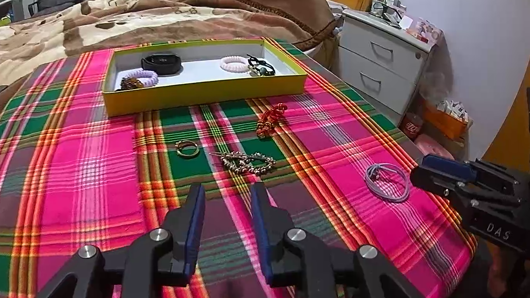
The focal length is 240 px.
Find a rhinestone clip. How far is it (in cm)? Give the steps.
Pixel: (246, 161)
Opposite edges: (223, 163), (275, 164)
Apparent size = √((275 - 223)² + (164 - 163)²) = 52 px
True size ≈ 5.0 cm
Distance = focal length × true size / apparent size = 240 × 5.0 / 52 = 23.1 cm
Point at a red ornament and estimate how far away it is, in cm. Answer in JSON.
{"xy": [269, 120], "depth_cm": 27.9}
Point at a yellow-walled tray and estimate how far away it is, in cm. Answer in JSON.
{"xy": [209, 90], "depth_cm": 29.5}
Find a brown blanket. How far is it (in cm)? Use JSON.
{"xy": [154, 11], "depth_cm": 98.7}
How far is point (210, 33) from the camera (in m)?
0.745
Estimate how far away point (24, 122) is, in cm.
24.2
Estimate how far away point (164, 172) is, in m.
0.212
